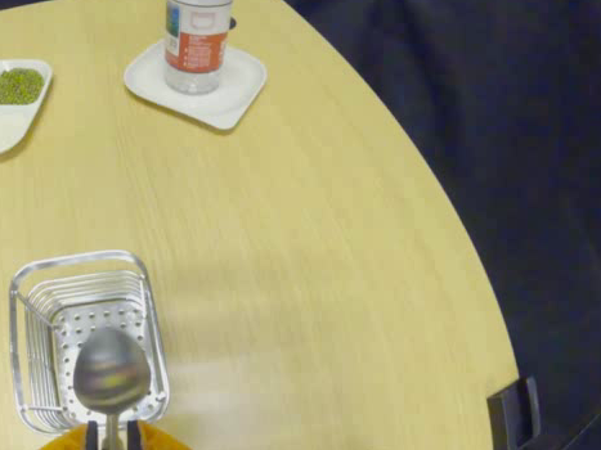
Which is nearest the camera out of the wooden table seen at (296,239) and the spot at pixel (424,142)? The wooden table seen at (296,239).
how far is the spot at pixel (375,259) from the wooden table seen at (296,239) in real life About 75 millimeters.
How far from the camera would you say the spot at pixel (211,175) is? About 363 millimeters.
Please estimate how far the spot at pixel (282,167) lies from the spot at pixel (211,175). About 68 millimeters.
How distant is the spot at pixel (314,140) from the spot at pixel (200,113)? About 119 millimeters.
